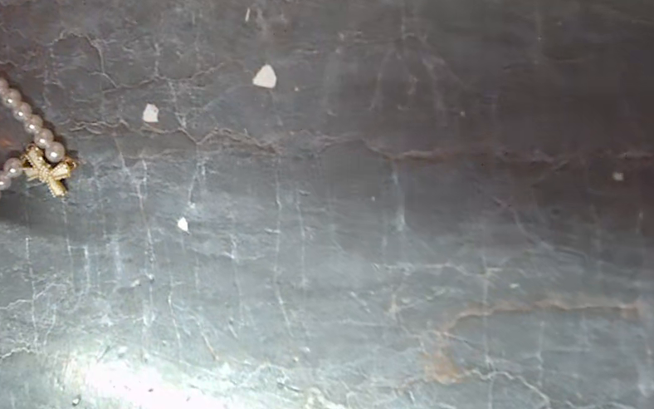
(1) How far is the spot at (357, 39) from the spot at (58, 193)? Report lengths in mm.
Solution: around 133 mm
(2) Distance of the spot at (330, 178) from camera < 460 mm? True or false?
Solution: true
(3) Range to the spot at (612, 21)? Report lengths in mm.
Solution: around 215 mm
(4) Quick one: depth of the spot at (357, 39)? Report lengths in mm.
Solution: around 215 mm
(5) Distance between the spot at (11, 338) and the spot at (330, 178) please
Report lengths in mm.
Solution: around 147 mm
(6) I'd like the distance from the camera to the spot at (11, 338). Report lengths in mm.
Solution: around 221 mm
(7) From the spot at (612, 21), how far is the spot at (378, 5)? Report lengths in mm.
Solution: around 79 mm
